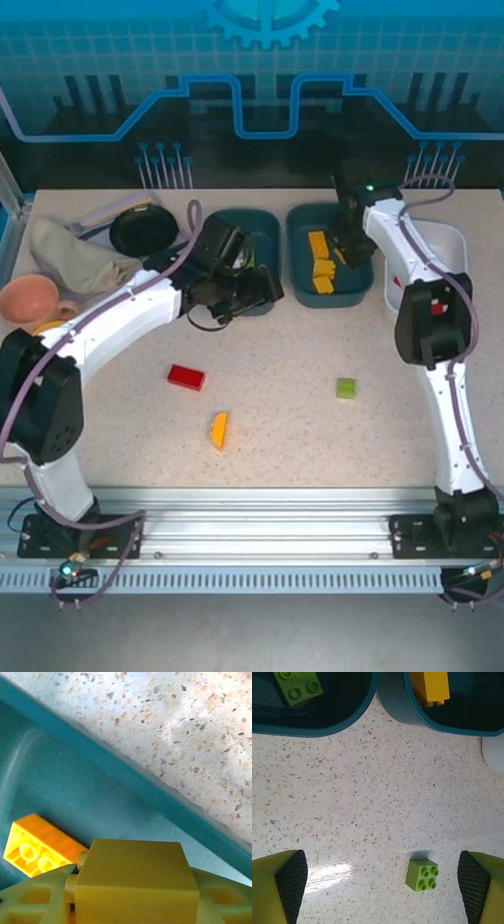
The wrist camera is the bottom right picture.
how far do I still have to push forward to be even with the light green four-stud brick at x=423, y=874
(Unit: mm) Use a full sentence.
The approach-axis offset between the TCP and the light green four-stud brick at x=423, y=874 is 130 millimetres.
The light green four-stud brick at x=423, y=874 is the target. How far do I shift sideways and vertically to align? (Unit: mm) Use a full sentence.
The gripper is lined up with the light green four-stud brick at x=423, y=874 once it moves 47 millimetres right and 158 millimetres down.
